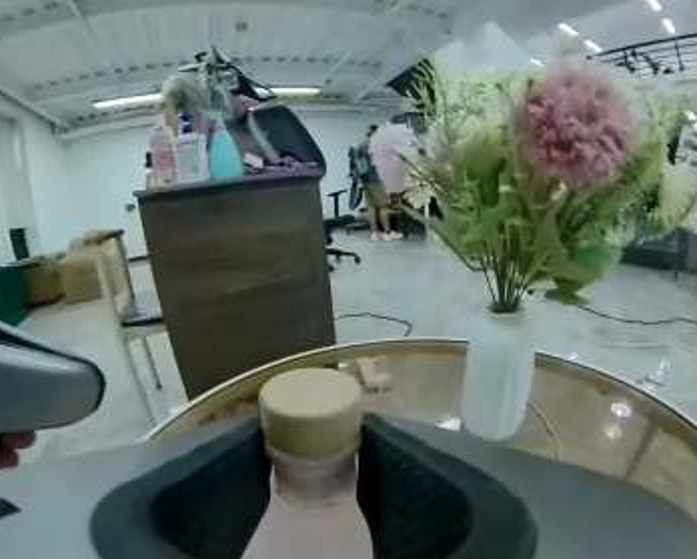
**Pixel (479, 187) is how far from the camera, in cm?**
19.4

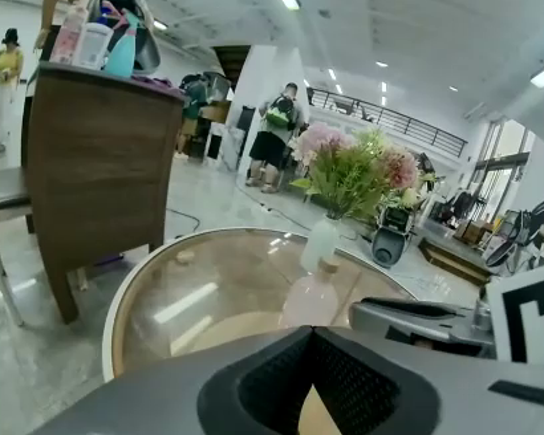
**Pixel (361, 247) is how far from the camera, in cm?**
189.8

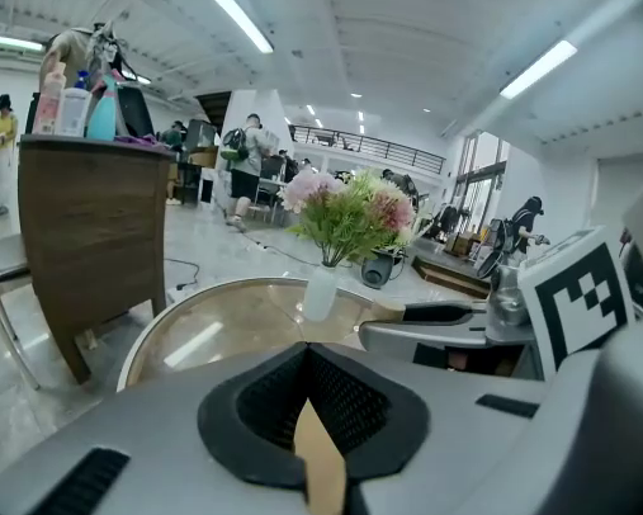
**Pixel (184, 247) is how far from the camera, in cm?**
147.0

